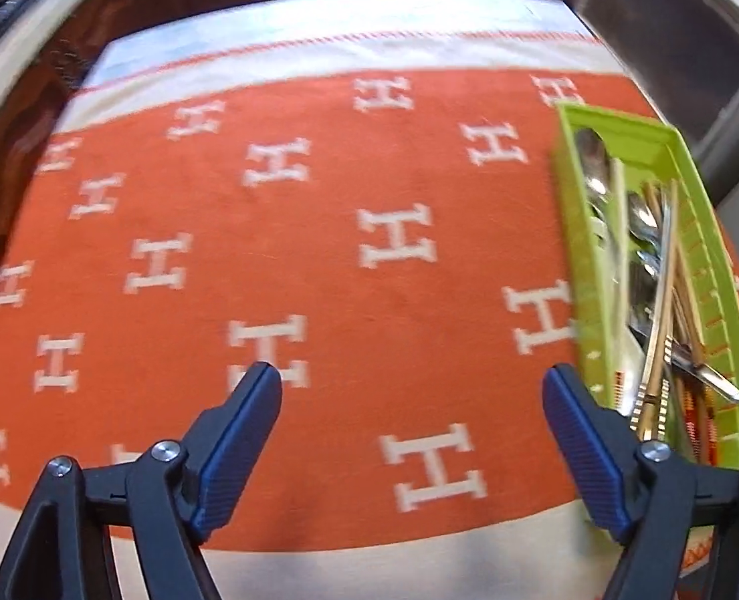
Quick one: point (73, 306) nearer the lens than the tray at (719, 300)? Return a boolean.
False
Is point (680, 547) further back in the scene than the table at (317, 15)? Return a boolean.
False
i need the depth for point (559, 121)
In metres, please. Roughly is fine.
0.26 metres.
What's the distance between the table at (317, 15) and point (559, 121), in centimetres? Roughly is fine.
32 centimetres.
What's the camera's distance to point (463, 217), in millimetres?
275 millimetres.
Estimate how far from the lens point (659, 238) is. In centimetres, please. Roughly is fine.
24 centimetres.
